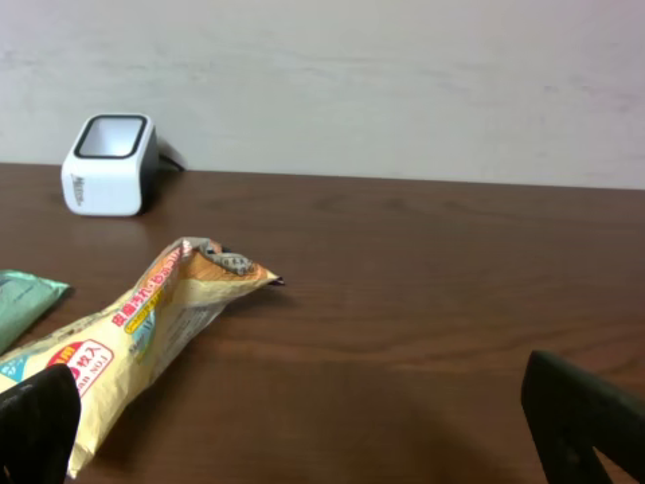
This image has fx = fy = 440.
### What side-to-side motion aligns the claw with the white barcode scanner at (112, 159)? Reply in plain English.
That's 20.0 centimetres left.

### Should the end effector go left or right so it's aligned with the yellow snack bag at (117, 347)? Reply in plain English.
Left, no doubt.

### How much farther forward along the gripper's pointing direction is the white barcode scanner at (112, 159) than the fingertips? Reply in plain English.
Roughly 39.8 centimetres.

### How far should the end effector advance along its axis to be level with the yellow snack bag at (117, 347)? Reply in plain English.
Something like 11.7 centimetres.

